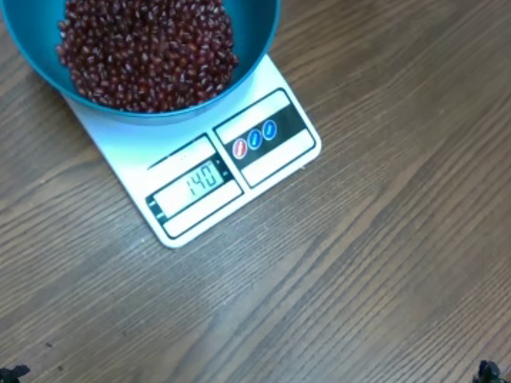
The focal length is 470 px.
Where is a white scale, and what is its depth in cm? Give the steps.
Position in the image: (221, 175)
Edge pixels: (118, 178), (279, 72)
Apparent size = sqrt((279 - 118)**2 + (178 - 72)**2) = 193 px
Physical size ~ 15.3 cm
Distance from the camera = focal length * physical size / apparent size = 470 * 15.3 / 193 = 37.3 cm
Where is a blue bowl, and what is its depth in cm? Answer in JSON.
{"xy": [137, 45], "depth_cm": 32.3}
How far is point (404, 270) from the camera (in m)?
0.395
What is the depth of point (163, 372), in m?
0.353
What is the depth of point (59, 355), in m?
0.341
